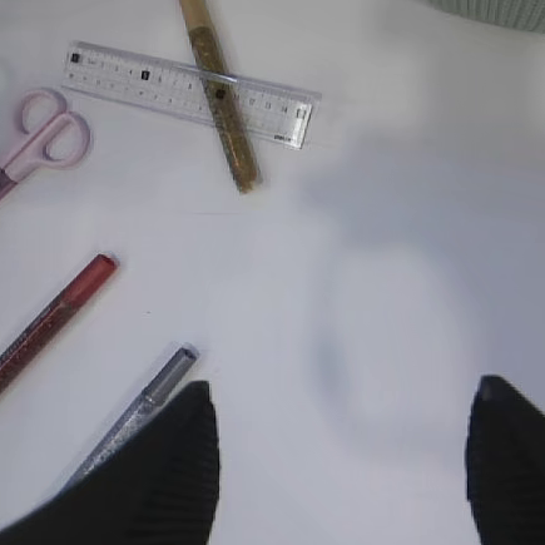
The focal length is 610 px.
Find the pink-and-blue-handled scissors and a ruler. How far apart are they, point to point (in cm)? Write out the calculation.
Pink-and-blue-handled scissors: pixel (29, 153), depth ≈ 36.9 cm
Ruler: pixel (276, 112), depth ≈ 34.1 cm
Offset across the image ≈ 15.1 cm
Depth offset = 36.9 − 34.1 = 2.8 cm
Distance = √(offset across the image² + depth offset²) = √(15.1² + 2.8²) = 15.4 cm
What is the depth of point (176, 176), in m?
0.362
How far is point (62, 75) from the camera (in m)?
0.376
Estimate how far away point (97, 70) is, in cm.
37.1
